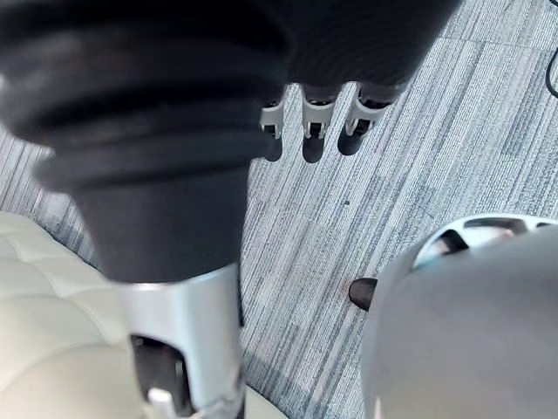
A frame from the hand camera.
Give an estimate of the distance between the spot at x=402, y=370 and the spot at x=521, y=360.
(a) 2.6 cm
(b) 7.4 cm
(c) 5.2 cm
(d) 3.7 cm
(c)
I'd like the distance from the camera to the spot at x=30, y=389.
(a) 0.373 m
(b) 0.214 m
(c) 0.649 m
(a)
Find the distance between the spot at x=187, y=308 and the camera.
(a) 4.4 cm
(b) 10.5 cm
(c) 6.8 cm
(c)
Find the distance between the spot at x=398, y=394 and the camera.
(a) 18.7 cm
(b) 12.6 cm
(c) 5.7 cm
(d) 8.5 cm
(b)
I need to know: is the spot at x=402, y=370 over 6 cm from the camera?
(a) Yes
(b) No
(a)
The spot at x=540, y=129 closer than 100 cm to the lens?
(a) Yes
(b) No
(a)
